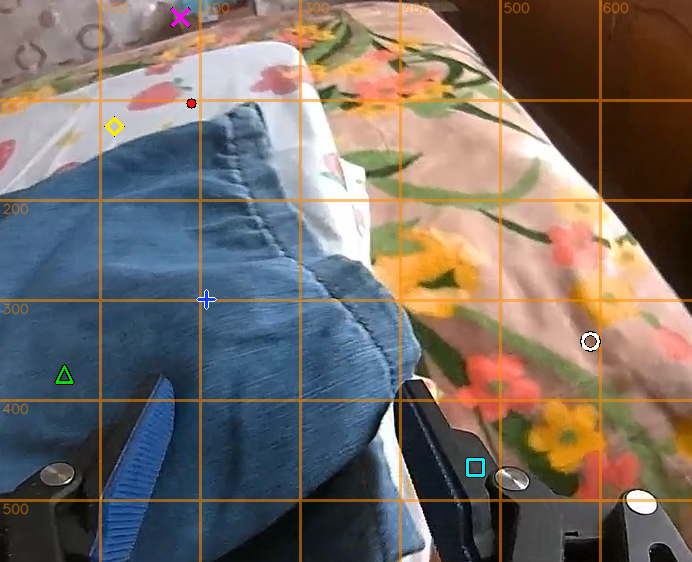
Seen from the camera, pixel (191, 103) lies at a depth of 12.2 inches.
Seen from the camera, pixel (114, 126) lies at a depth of 12.0 inches.
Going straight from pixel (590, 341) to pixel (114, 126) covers 19.3 inches.
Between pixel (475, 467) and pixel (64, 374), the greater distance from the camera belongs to pixel (64, 374).
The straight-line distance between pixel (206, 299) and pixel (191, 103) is 8.9 inches.
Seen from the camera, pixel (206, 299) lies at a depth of 5.6 inches.
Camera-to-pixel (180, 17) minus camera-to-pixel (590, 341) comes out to 45.1 inches.
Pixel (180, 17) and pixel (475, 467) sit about 78.5 inches from each other.
